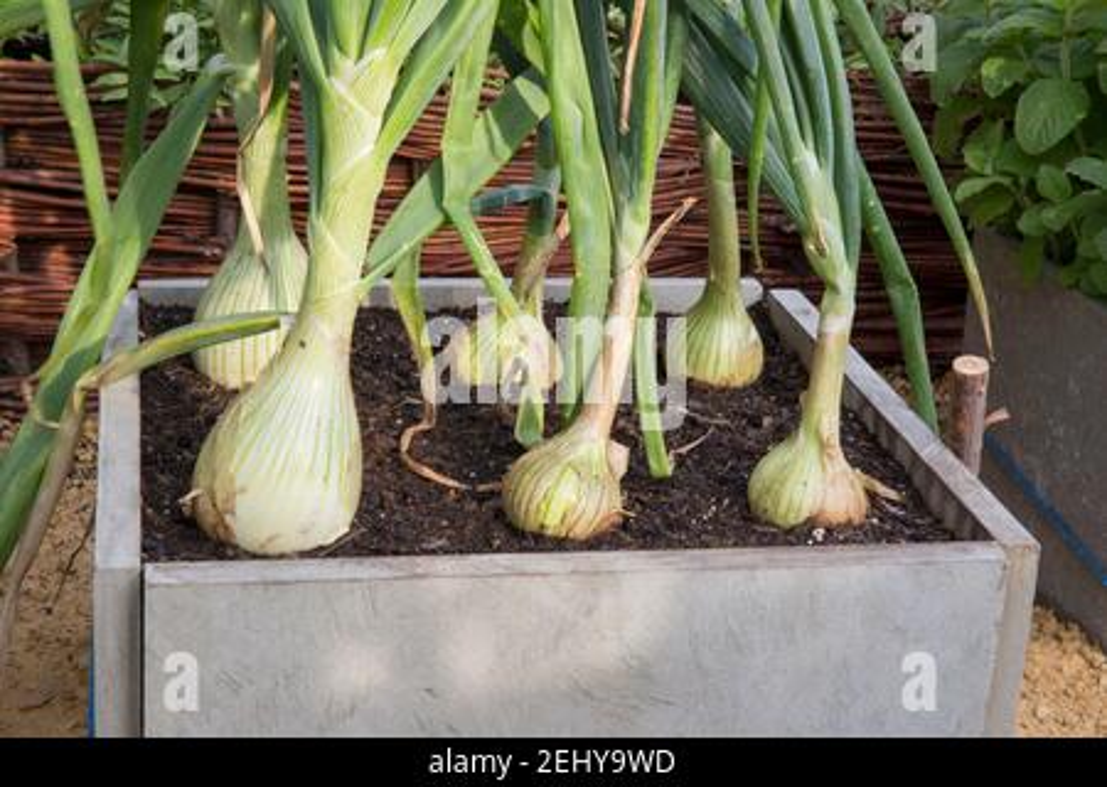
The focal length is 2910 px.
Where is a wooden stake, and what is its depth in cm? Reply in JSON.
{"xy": [970, 409], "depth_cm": 279.2}
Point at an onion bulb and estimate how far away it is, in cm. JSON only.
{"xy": [569, 485], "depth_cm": 260.8}
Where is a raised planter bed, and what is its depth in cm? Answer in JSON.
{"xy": [574, 613], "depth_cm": 247.7}
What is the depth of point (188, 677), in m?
2.451
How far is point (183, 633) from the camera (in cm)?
243.7
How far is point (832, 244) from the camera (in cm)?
264.8
